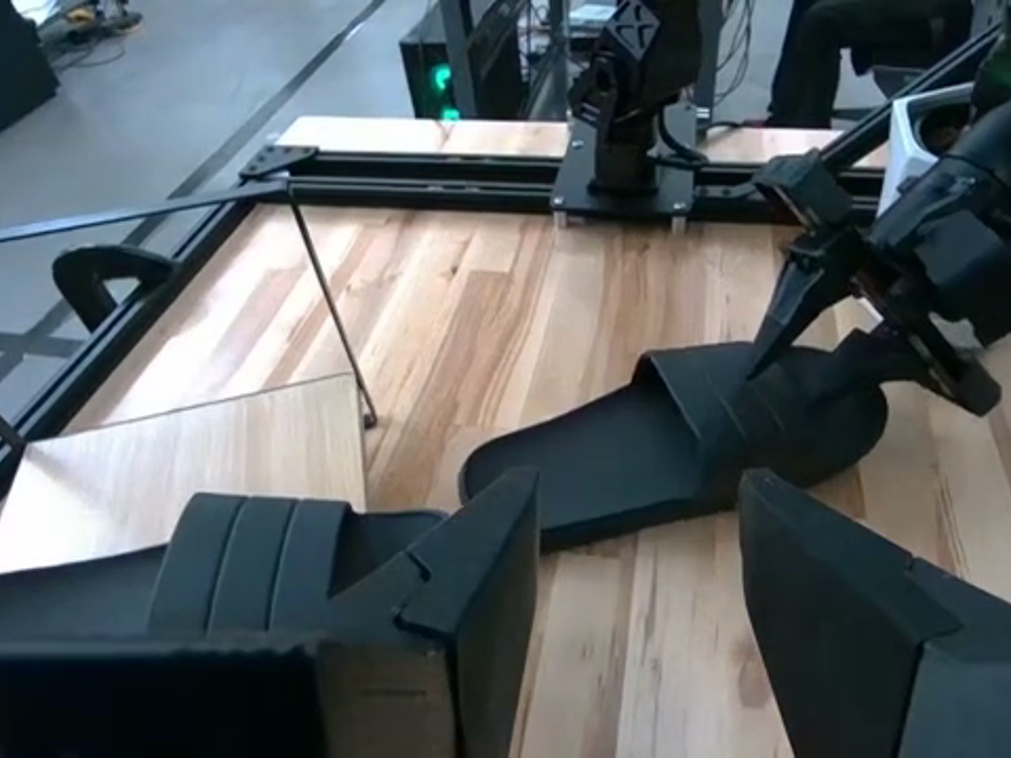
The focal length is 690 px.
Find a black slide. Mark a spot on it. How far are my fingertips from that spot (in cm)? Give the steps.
Where the fingertips would meet: at (651, 504), depth ≈ 11.0 cm
Black slide: at (641, 455), depth ≈ 40.7 cm
Ahead = object depth - fingertip depth = 40.7 - 11.0 = 29.7 cm
Right of the fingertips ≈ 2.2 cm
Down from the fingertips ≈ 2.3 cm
Straight-line distance = √(ahead² + right² + down²) = √(29.7² + 2.2² + 2.3²) = 29.9 cm
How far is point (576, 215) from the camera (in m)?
0.62
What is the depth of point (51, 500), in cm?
38.3
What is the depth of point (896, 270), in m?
0.35
